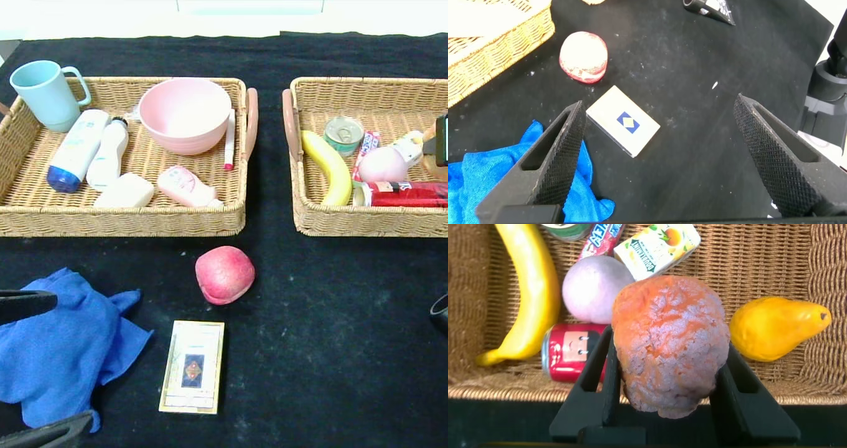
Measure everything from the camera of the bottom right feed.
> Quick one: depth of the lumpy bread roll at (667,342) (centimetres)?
8.4 centimetres
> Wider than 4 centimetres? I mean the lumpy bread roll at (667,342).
yes
